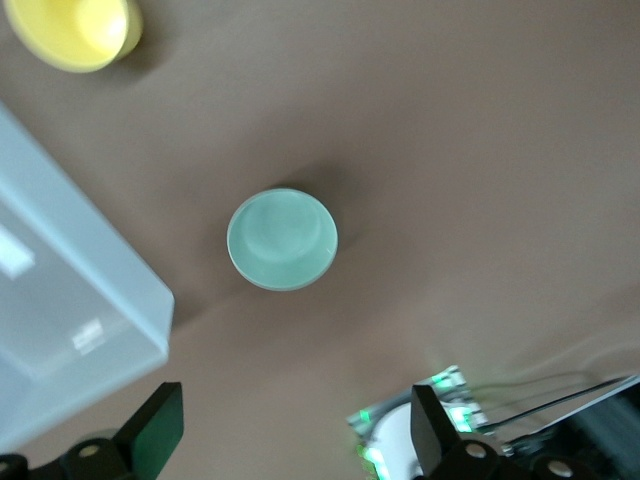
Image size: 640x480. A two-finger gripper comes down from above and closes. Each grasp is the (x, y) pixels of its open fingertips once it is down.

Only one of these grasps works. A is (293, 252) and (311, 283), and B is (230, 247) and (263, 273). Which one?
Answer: A

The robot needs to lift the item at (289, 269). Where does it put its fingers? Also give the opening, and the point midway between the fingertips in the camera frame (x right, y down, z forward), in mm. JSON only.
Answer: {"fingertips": [[316, 229], [342, 225]], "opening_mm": 31, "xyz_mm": [7, -20, 457]}

